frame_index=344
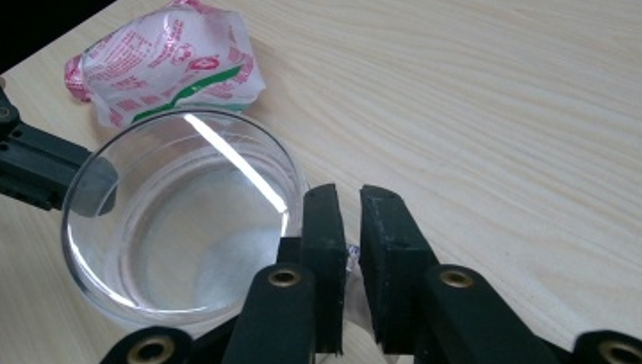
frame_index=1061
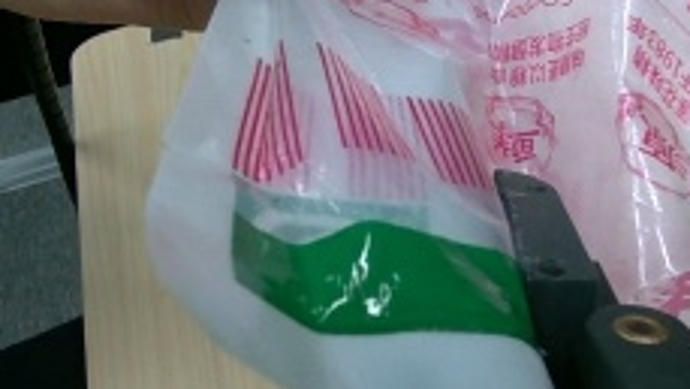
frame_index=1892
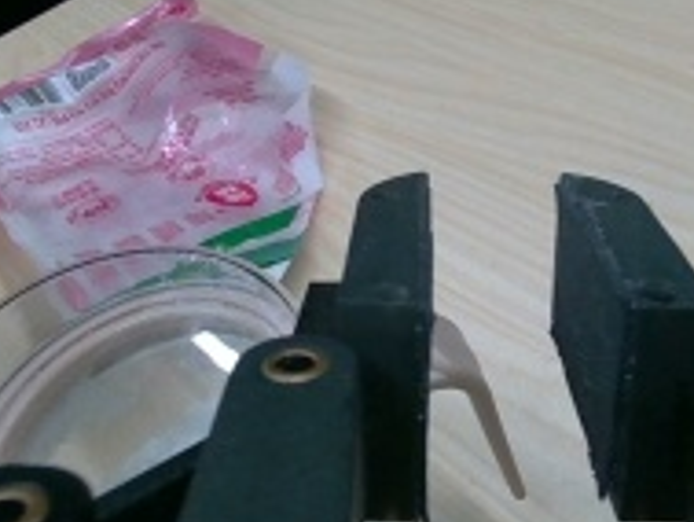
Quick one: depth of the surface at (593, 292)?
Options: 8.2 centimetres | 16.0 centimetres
8.2 centimetres
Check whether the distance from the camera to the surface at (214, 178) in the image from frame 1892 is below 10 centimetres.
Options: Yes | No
No
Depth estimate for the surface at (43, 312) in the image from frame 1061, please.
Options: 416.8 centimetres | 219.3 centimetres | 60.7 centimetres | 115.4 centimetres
115.4 centimetres
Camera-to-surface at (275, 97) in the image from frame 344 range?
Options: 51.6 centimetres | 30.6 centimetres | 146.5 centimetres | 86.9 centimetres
30.6 centimetres
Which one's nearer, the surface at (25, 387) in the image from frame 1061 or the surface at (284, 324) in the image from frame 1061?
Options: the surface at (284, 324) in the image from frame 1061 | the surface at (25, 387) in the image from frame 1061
the surface at (284, 324) in the image from frame 1061
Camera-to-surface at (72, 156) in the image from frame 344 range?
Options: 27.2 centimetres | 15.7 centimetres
15.7 centimetres
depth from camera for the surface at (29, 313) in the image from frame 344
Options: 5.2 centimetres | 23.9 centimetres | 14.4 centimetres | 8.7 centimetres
23.9 centimetres
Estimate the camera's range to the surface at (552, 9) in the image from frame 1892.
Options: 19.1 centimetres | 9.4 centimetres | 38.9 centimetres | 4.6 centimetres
38.9 centimetres
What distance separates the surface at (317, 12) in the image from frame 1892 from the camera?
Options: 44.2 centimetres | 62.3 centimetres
44.2 centimetres
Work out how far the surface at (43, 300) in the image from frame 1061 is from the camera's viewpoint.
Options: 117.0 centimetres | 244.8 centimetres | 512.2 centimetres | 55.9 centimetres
117.0 centimetres
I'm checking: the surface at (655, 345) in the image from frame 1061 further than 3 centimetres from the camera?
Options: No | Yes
Yes
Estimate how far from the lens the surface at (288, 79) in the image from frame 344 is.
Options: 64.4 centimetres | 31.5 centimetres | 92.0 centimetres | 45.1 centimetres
31.5 centimetres
